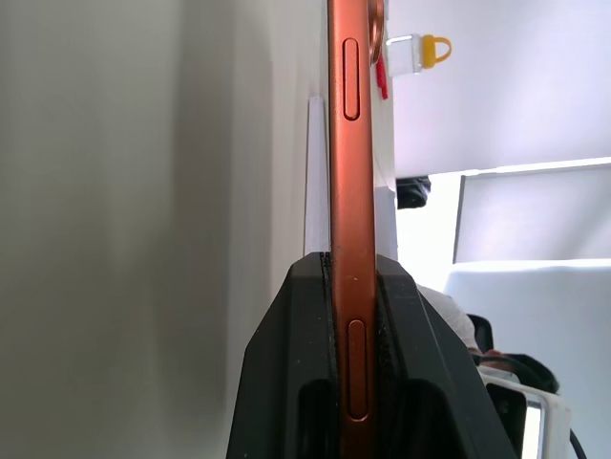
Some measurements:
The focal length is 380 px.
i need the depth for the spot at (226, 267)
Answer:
11.9 cm
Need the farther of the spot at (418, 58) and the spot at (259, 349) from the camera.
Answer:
the spot at (418, 58)
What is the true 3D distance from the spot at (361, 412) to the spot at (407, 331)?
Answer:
1.8 cm
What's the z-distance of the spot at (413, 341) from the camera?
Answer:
6.2 cm
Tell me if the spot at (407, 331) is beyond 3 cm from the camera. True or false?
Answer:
true
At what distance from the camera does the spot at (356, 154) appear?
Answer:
7.8 cm
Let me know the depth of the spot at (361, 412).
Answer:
6.7 cm
